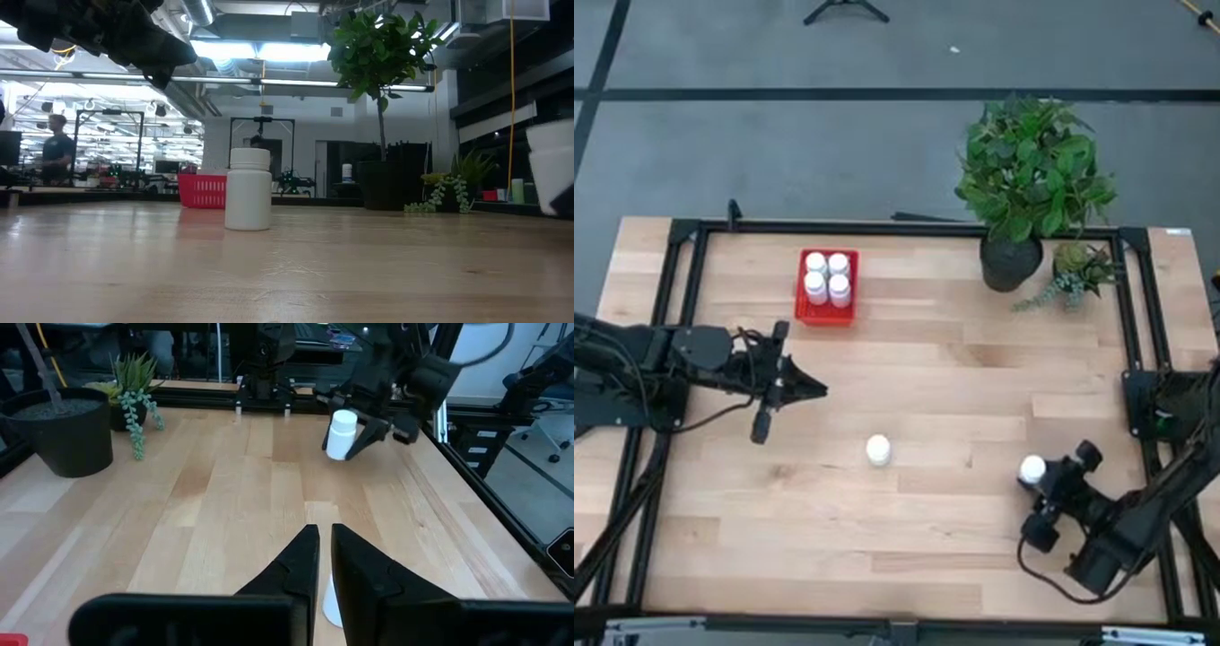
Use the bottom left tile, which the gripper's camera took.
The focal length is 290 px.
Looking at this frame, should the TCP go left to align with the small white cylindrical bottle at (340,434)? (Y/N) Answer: N
